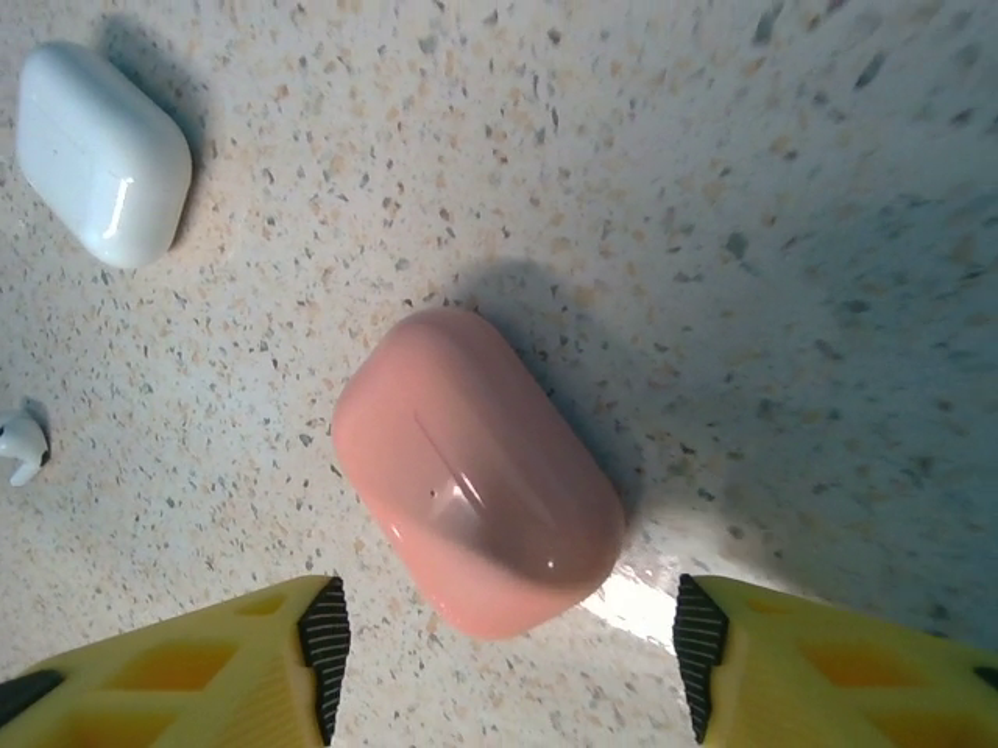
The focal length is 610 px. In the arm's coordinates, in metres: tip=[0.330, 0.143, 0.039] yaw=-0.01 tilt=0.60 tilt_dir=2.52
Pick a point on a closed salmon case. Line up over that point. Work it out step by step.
Closed salmon case: pixel (476, 469)
Spot straight below the gripper: (533, 586)
Gap right in the image ≈ -0.010 m
Gap up in the image ≈ 0.019 m
Image right, in the arm's axes = (cos(yaw), sin(yaw)) = (cos(-0.01), sin(-0.01)) = (1.000, -0.010)
Image up, in the arm's axes = (-sin(yaw), cos(yaw)) = (0.010, 1.000)
Move = gap right × image right + gap up × image up = -0.010 × (1.000, -0.010) + 0.019 × (0.010, 1.000) = (-0.010, 0.019) m
Goal = tip + move = (0.330, 0.143) + (-0.010, 0.019) = (0.320, 0.162) m
Length of the move = √((-0.010)² + 0.019²) = 0.021 m
Lined up to begin with (within 0.02 m)? 0.021 ≥ 0.02, so no
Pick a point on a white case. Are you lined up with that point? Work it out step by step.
White case: pixel (103, 151)
Spot straight below the gripper: (533, 586)
Gap right in the image ≈ -0.116 m
Gap up in the image ≈ 0.083 m
Image right, in the arm's axes = (cos(yaw), sin(yaw)) = (cos(-0.01), sin(-0.01)) = (1.000, -0.010)
Image up, in the arm's axes = (-sin(yaw), cos(yaw)) = (0.010, 1.000)
Move = gap right × image right + gap up × image up = -0.116 × (1.000, -0.010) + 0.083 × (0.010, 1.000) = (-0.115, 0.084) m
Goal = tip + move = (0.330, 0.143) + (-0.115, 0.084) = (0.215, 0.227) m
Length of the move = √((-0.115)² + 0.084²) = 0.142 m
Lined up (within 0.02 m)? 0.142 ≥ 0.02, so no
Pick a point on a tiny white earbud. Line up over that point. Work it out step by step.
Tiny white earbud: pixel (19, 444)
Spot straight below the gripper: (533, 586)
Gap right in the image ≈ -0.219 m
Gap up in the image ≈ -0.004 m
Image right, in the arm's axes = (cos(yaw), sin(yaw)) = (cos(-0.01), sin(-0.01)) = (1.000, -0.010)
Image up, in the arm's axes = (-sin(yaw), cos(yaw)) = (0.010, 1.000)
Move = gap right × image right + gap up × image up = -0.219 × (1.000, -0.010) + (-0.004) × (0.010, 1.000) = (-0.219, -0.002) m
Goal = tip + move = (0.330, 0.143) + (-0.219, -0.002) = (0.111, 0.141) m
Length of the move = √((-0.219)² + (-0.002)²) = 0.219 m
Lined up to begin with (within 0.02 m)? 0.219 ≥ 0.02, so no
